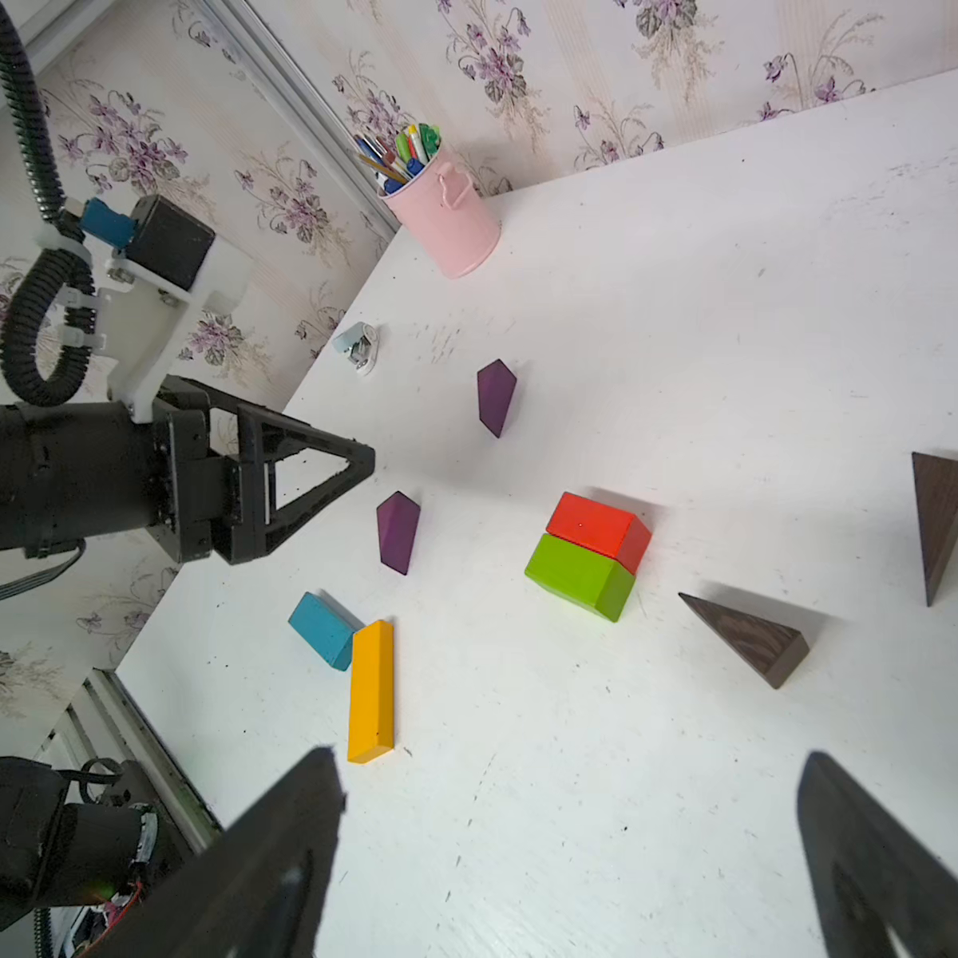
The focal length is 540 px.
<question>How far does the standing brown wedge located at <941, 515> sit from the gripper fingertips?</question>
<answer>About 0.240 m from the standing brown wedge located at <941, 515>.</answer>
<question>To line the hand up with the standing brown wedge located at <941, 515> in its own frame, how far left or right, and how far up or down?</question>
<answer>The sideways and vertical offset from the gripper's axis to the standing brown wedge located at <941, 515> is 0.179 m to the right and 0.039 m down.</answer>
